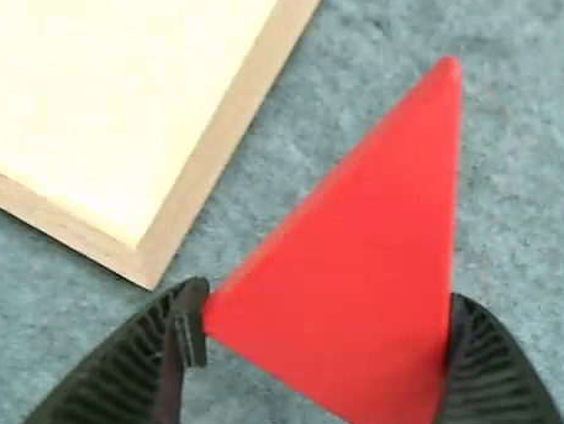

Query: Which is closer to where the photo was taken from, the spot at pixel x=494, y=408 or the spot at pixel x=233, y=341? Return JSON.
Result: {"estimate": "spot at pixel x=494, y=408"}
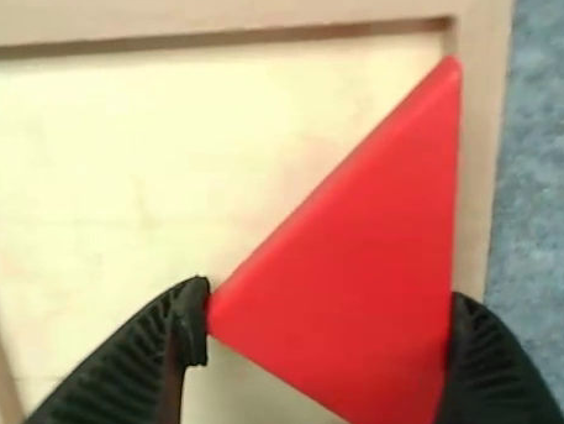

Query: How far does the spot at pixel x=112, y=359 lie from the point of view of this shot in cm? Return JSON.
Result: {"estimate_cm": 9.5}
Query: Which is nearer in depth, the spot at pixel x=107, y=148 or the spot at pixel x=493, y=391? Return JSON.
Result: {"estimate": "spot at pixel x=493, y=391"}
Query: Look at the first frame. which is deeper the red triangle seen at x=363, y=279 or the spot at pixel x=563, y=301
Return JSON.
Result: {"estimate": "spot at pixel x=563, y=301"}
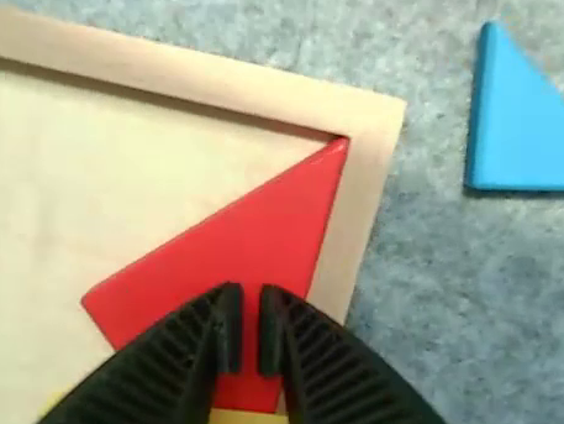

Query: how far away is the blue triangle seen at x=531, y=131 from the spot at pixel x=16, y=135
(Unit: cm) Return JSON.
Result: {"estimate_cm": 11.1}
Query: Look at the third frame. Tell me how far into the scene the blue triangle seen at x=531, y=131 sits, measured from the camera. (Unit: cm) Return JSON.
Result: {"estimate_cm": 11.5}
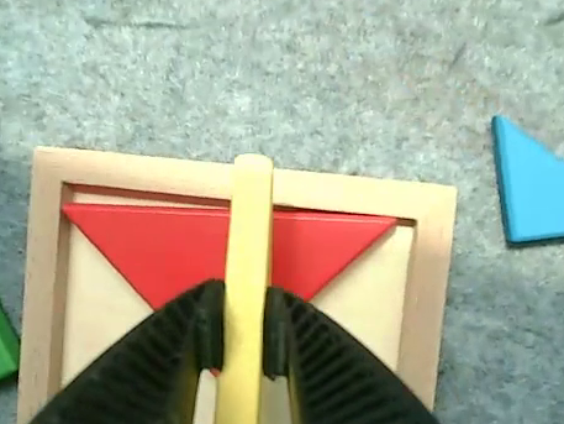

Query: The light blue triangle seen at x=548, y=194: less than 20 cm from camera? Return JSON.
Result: {"estimate": true}
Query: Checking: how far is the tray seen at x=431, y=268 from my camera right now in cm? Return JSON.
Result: {"estimate_cm": 15.2}
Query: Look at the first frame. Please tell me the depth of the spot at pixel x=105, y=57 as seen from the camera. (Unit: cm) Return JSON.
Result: {"estimate_cm": 15.7}
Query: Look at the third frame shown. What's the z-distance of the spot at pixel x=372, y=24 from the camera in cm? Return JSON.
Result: {"estimate_cm": 11.9}
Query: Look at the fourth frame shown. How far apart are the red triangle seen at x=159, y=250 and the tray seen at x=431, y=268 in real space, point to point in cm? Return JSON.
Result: {"estimate_cm": 7.6}
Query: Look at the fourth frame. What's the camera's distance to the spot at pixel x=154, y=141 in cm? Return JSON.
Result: {"estimate_cm": 16.7}
